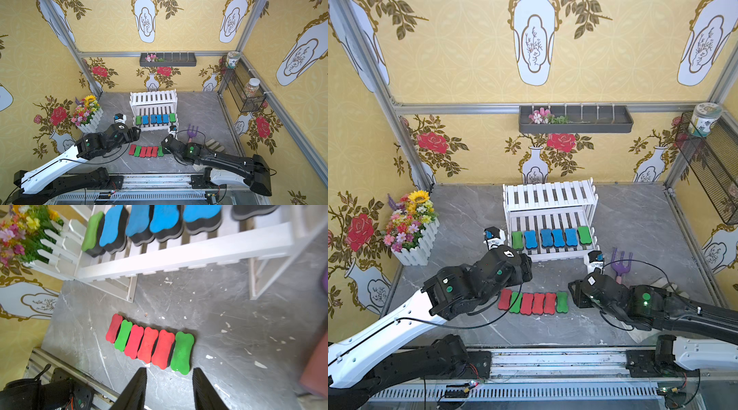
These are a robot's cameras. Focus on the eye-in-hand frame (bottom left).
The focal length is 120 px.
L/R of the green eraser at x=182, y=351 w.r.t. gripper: Right.
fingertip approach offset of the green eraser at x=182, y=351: 0.102 m.
